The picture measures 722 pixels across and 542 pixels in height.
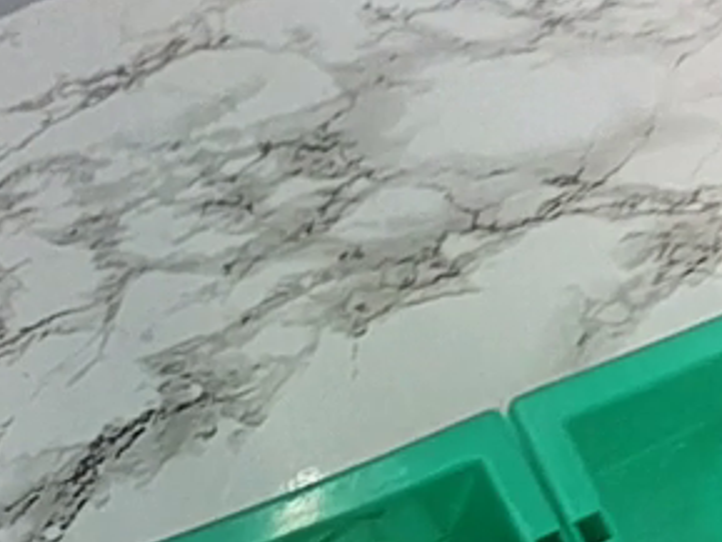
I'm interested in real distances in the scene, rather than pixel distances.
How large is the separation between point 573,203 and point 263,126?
0.124 m

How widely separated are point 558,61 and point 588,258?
102mm

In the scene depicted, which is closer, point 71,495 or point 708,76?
point 71,495

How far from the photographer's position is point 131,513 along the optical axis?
252 mm

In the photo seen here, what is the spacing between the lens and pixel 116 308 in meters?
0.290

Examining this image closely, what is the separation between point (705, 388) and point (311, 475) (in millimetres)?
122

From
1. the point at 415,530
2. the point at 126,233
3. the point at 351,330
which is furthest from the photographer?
the point at 126,233

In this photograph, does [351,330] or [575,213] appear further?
[575,213]

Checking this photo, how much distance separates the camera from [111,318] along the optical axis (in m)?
0.288

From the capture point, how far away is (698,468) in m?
0.255

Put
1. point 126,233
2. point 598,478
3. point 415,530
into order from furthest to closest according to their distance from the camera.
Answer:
point 126,233 → point 598,478 → point 415,530

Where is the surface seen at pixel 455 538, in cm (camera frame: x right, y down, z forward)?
(2.6, 7.4, 22.6)

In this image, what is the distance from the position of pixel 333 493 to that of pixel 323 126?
0.617ft

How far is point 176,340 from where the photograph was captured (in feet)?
0.928

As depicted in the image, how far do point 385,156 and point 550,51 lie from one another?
0.095 meters

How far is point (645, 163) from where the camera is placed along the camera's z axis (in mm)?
324

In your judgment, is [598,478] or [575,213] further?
[575,213]

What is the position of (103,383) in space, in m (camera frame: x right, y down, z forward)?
(-0.087, 0.037, 0.275)

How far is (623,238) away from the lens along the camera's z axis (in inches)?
12.00

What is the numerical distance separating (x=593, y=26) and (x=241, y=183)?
17.6 centimetres

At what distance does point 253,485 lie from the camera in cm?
25.6

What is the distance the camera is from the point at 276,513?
17.3 centimetres

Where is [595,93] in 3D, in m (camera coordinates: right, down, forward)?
(0.098, -0.076, 0.343)
